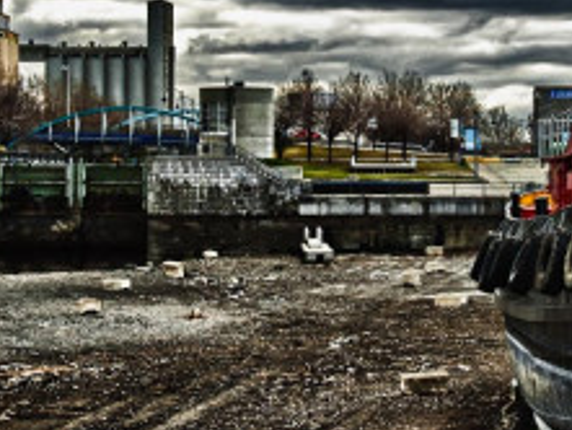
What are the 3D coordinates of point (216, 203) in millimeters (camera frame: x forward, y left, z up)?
(46746, 2785, 504)

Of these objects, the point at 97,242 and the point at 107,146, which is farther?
the point at 107,146

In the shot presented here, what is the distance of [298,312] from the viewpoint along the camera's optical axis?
2890 centimetres

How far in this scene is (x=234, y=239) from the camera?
153ft

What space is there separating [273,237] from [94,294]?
47.8 ft

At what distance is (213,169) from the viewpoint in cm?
4689

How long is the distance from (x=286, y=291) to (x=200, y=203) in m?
13.7

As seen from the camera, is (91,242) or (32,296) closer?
(32,296)

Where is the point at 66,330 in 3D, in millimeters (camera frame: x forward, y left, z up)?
(24813, 4585, -2389)

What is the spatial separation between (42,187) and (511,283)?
123 ft

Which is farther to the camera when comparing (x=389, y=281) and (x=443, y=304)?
(x=389, y=281)

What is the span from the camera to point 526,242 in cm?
1406

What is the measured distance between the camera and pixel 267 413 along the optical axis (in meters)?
16.0

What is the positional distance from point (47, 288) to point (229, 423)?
19.8 m

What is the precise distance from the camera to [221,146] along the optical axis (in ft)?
234

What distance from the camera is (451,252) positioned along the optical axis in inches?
1803

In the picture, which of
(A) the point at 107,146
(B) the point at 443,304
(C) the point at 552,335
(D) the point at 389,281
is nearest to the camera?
(C) the point at 552,335

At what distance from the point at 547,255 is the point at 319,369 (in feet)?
25.0

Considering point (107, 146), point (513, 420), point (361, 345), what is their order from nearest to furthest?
point (513, 420), point (361, 345), point (107, 146)

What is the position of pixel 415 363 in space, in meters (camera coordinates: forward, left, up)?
(20.06, -2.28, -2.60)

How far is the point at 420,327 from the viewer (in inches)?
988

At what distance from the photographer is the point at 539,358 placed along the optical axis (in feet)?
42.8

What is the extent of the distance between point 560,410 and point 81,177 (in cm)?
3868
